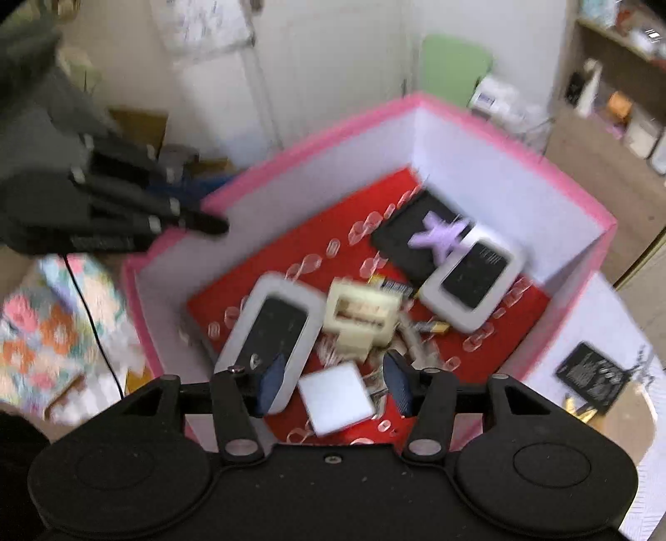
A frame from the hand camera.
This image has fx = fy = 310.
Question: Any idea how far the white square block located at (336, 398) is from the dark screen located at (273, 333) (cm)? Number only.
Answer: 6.8

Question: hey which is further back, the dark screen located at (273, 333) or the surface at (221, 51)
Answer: surface at (221, 51)

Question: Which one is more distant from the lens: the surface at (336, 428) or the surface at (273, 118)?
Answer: surface at (273, 118)

